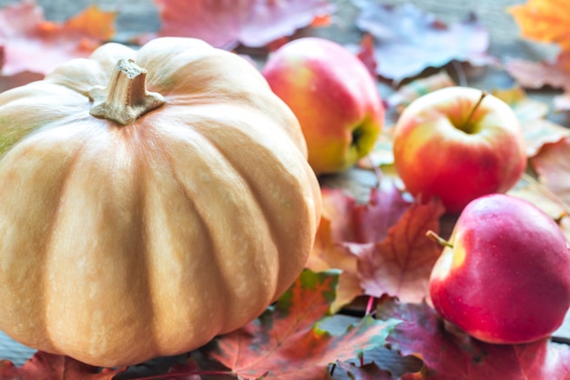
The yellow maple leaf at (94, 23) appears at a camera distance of 682 millimetres.
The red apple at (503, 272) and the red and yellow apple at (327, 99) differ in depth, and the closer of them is the red apple.
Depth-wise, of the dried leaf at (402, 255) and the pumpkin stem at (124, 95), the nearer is the pumpkin stem.
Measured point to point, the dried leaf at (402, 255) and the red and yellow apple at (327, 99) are 107 millimetres apart.
